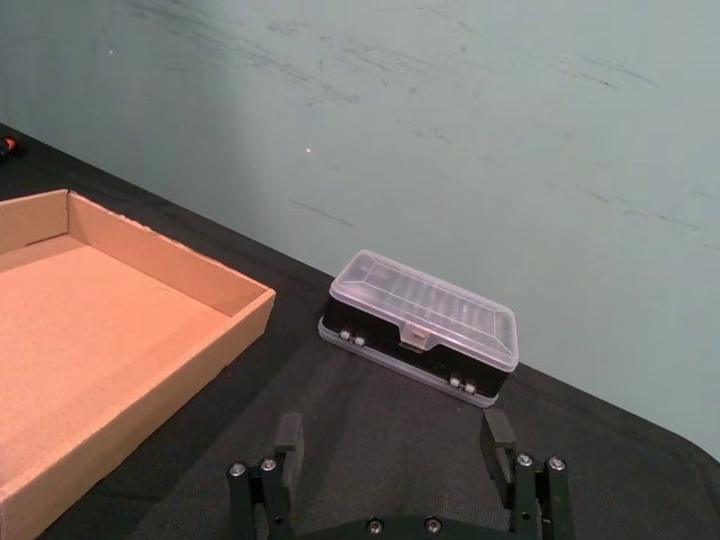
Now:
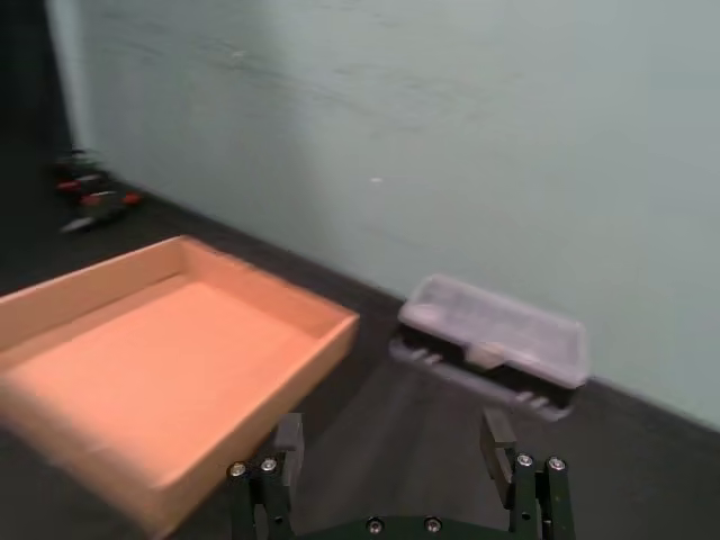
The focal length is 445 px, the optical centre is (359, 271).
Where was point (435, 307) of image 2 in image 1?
[368, 284]
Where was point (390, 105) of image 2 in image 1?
[326, 71]
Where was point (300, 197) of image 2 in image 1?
[223, 165]
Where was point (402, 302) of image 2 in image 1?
[331, 277]
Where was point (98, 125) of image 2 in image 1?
out of view
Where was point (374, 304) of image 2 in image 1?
[294, 283]
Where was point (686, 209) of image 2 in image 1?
[610, 200]
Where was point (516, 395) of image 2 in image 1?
[449, 380]
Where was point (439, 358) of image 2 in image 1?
[364, 341]
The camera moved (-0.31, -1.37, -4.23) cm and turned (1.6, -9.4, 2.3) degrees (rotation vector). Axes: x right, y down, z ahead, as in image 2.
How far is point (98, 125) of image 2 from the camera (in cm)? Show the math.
Match in image 1: out of view, so can't triangulate
Depth by eye ≈ 102.0 cm
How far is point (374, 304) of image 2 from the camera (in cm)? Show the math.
Match in image 1: (294, 283)
Lens distortion: small
Without the rotation = (294, 283) rotated by (-1.6, 9.4, -2.3) degrees = (368, 296)
Disparity in y = 296 - 304 = -8 px, too small to triangulate
Depth by eye ≈ 47.6 cm
